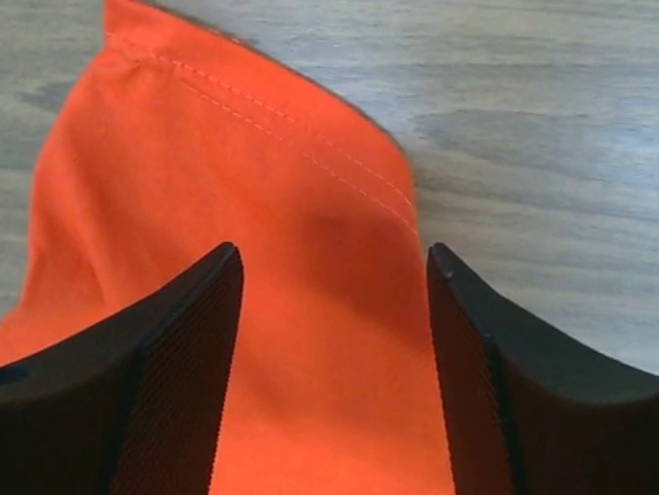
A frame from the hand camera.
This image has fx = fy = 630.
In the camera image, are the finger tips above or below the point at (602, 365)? above
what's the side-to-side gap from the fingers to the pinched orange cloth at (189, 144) left 4.3 cm
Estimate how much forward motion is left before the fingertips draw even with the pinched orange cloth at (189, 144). 4.3 cm
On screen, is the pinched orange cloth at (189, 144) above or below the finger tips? above
